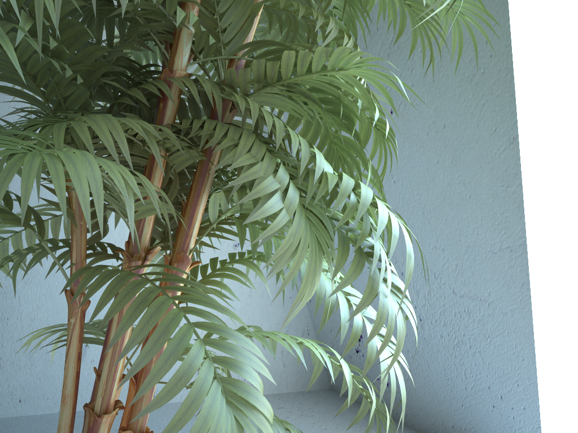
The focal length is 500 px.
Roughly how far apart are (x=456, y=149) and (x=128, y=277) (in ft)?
4.03

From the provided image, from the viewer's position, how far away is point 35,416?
1.66 meters

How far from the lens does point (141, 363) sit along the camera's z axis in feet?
1.58

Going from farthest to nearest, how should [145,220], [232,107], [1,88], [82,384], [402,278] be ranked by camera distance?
[402,278] > [82,384] > [232,107] > [145,220] > [1,88]

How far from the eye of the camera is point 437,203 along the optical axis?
1.68 meters

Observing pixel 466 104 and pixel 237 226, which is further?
pixel 466 104

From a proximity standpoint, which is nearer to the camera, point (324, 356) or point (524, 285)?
point (324, 356)

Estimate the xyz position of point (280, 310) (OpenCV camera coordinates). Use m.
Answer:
(-0.04, 0.45, 2.41)

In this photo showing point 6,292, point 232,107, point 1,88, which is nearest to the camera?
point 1,88

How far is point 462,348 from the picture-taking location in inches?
75.0

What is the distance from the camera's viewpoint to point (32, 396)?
1.66 metres

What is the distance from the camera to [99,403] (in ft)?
2.17

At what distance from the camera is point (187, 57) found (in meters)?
0.66

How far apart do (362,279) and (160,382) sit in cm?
148

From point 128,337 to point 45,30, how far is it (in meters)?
0.39

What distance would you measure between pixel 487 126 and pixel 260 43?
0.97m

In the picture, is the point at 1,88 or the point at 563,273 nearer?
the point at 1,88

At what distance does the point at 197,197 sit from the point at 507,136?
1.04 m

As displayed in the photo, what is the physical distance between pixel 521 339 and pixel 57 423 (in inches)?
61.7

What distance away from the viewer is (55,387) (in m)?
1.71

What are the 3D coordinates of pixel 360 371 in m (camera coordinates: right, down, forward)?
(0.12, 0.25, 0.81)

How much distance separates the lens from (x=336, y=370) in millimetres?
895

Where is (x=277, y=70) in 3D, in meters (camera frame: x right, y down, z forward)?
(-0.02, -0.20, 0.67)
